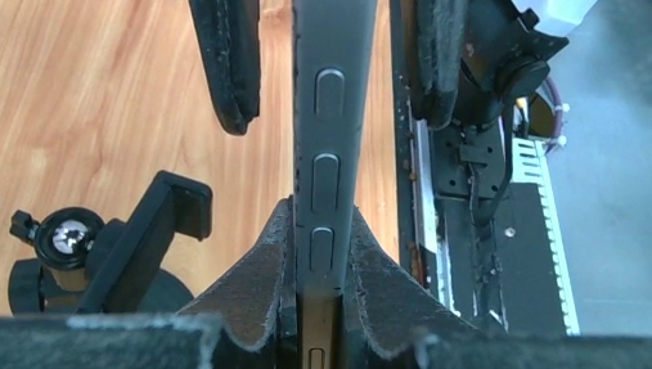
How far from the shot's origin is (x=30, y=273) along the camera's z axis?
0.840 ft

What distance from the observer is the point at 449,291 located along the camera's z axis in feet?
1.502

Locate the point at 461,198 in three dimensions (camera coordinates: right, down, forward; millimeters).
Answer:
(121, 12, 499)

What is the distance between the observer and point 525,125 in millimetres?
558

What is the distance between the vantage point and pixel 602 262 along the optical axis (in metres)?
0.499

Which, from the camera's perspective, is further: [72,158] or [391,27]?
[391,27]

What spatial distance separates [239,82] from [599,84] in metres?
0.612

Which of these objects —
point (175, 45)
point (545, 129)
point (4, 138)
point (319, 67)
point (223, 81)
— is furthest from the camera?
point (545, 129)

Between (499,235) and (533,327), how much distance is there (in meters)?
0.079

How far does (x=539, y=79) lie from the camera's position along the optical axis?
0.436m

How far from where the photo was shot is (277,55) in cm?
53.0

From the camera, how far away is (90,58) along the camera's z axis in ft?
1.594

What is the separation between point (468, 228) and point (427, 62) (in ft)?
1.375

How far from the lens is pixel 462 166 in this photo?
0.508m

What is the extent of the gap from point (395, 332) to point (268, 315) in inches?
0.70

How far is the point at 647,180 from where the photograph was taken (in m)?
0.555

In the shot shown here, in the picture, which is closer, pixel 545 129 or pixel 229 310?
pixel 229 310

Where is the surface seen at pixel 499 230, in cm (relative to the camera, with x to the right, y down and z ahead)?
(15.2, 4.0, 49.0)

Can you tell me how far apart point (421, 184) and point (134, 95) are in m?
0.264

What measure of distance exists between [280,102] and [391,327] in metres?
0.447

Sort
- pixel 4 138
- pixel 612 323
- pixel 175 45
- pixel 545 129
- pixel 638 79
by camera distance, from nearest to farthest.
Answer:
pixel 4 138 < pixel 612 323 < pixel 175 45 < pixel 545 129 < pixel 638 79

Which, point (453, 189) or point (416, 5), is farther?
point (453, 189)

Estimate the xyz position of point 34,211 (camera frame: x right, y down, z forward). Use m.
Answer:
(-0.218, 0.020, 0.416)
